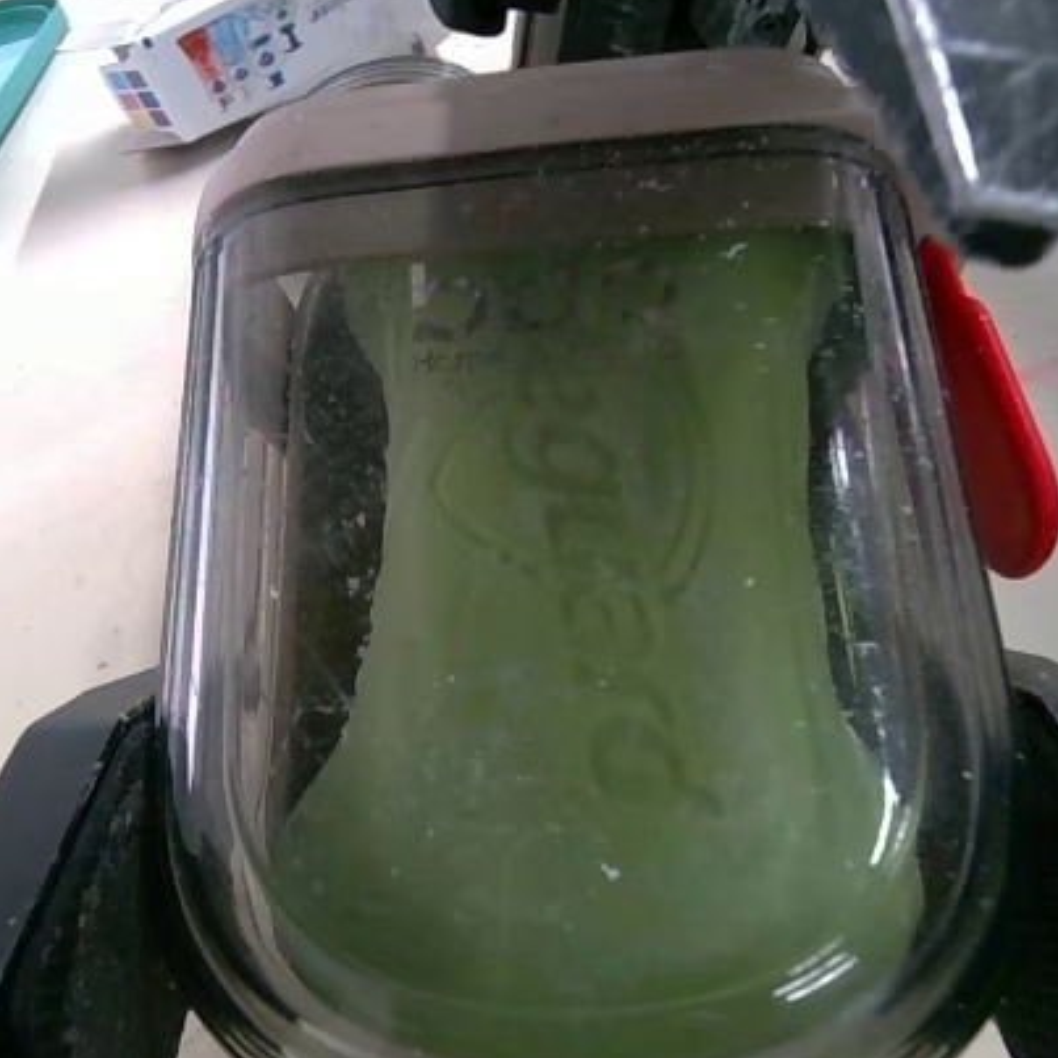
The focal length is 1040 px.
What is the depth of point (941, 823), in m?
0.07
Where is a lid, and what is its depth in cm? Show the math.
Position in the image: (592, 760)
Edges: (166, 661), (985, 593)
Size in the image = √((985 - 166)² + (661 - 593)²) = 822 px
Actual size ≈ 6.1 cm
Distance = focal length · actual size / size in the image = 1040 · 6.1 / 822 = 7.7 cm
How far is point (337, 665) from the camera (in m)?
0.08
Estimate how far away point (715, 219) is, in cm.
7.8
